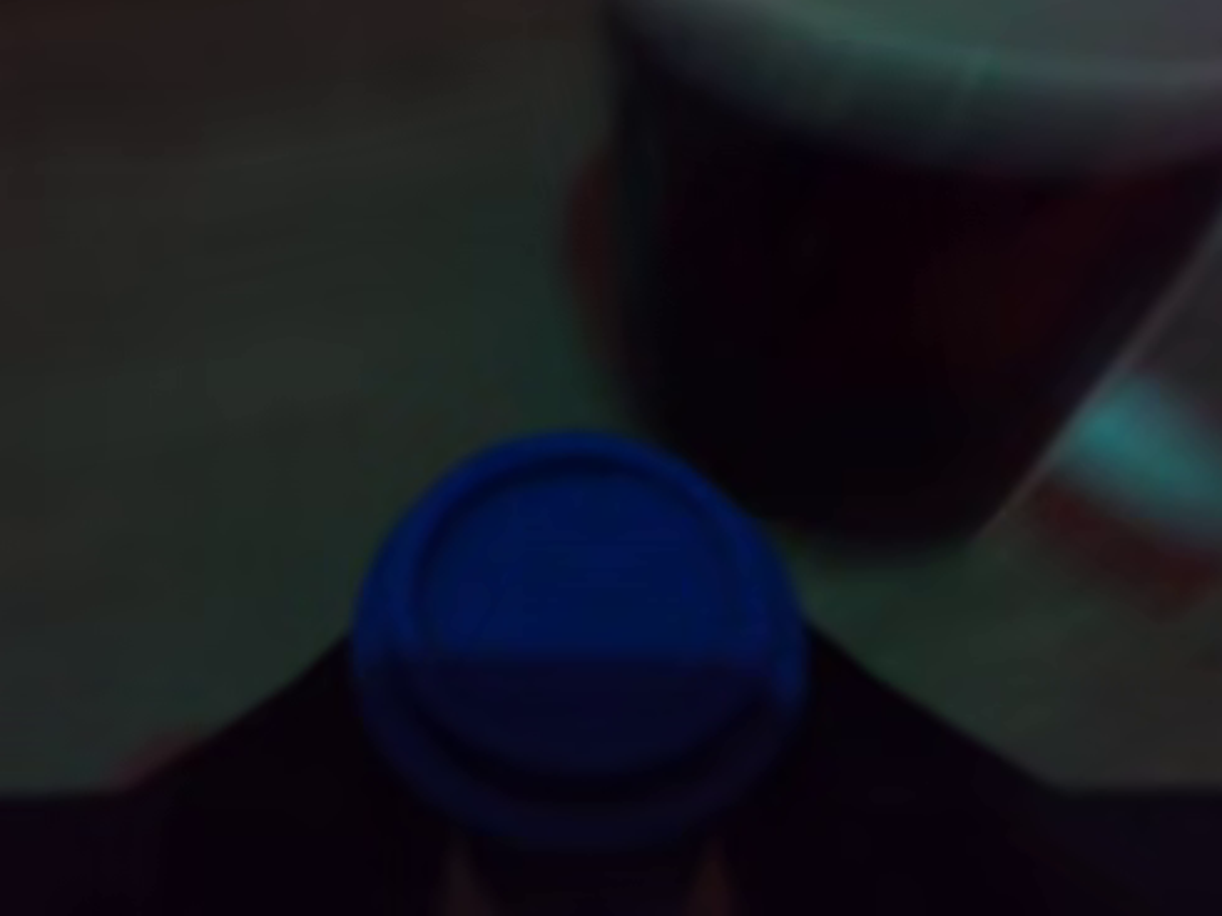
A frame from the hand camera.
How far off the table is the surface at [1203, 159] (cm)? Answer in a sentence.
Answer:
It's 7.3 cm up.
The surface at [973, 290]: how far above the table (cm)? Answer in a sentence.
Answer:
Its height is 5.7 cm.
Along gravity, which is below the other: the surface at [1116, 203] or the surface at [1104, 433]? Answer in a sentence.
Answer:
It's the surface at [1104, 433].
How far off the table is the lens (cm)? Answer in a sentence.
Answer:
It's 14.0 cm up.
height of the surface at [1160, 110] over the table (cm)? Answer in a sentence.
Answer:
It's 8.0 cm up.
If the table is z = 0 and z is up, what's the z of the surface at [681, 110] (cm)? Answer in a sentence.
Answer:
It's 6.7 cm up.
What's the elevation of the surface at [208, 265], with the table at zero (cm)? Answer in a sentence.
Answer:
Its height is 0.0 cm.
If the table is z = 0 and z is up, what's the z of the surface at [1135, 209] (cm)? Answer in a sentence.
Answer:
Its height is 6.8 cm.
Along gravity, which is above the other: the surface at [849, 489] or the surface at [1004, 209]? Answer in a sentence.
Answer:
It's the surface at [1004, 209].
